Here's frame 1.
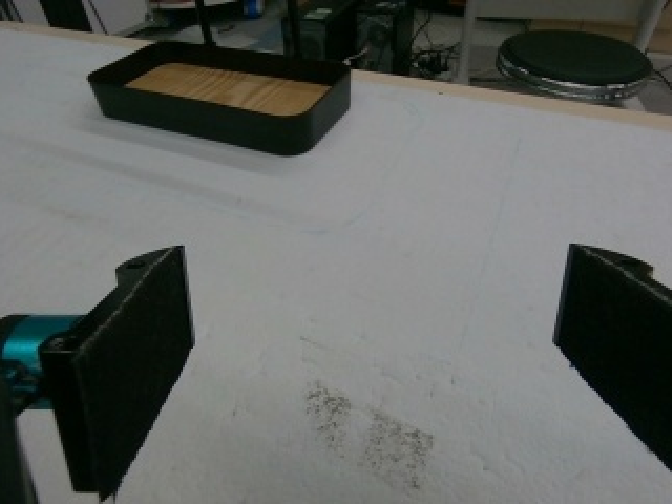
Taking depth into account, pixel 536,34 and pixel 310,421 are 1.216 m apart.
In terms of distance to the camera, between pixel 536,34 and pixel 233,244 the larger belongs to pixel 536,34.
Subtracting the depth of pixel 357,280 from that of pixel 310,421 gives -0.054 m.
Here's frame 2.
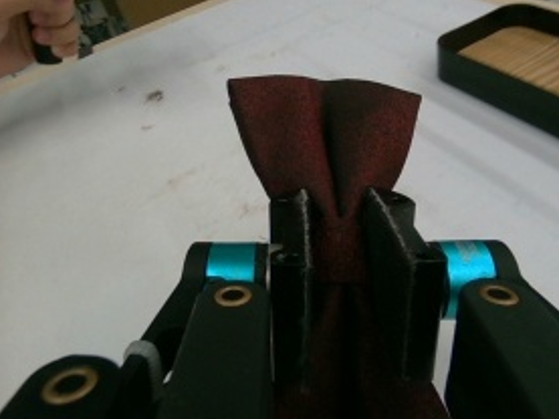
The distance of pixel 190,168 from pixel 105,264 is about 0.098 m.
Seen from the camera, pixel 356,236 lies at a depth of 0.110 m.
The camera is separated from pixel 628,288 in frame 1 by 0.082 m.
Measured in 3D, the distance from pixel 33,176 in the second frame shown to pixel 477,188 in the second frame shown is 0.355 m.
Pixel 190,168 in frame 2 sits 0.342 m from the camera.
